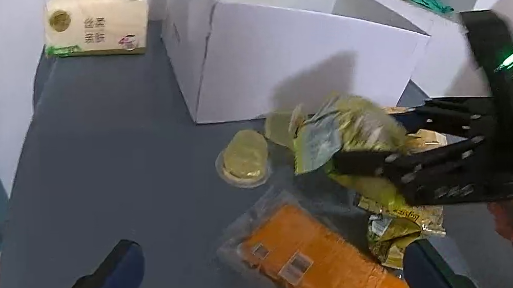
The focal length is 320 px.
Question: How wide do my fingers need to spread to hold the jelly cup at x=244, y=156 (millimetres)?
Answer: 45 millimetres or so.

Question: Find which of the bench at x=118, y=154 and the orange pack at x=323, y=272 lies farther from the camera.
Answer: The bench.

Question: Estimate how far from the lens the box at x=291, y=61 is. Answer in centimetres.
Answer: The camera is 28.2 centimetres from the box at x=291, y=61.

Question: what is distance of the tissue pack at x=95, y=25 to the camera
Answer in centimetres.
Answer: 30.2 centimetres from the camera.

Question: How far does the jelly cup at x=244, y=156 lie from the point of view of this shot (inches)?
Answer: Close to 10.5 inches.

